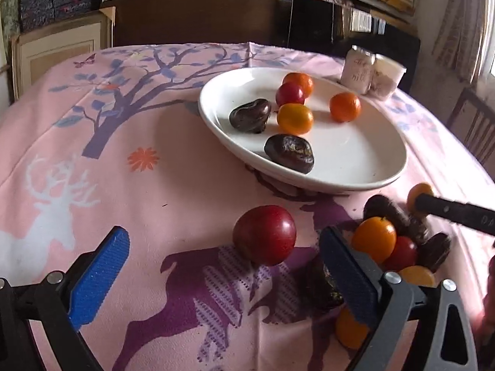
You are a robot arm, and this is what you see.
From this photo, how wide is the red fruit at pixel (265, 232)?
0.038 m

In terms of distance to the camera, which is greater: the red fruit at pixel (265, 232) or the white plate?
The white plate

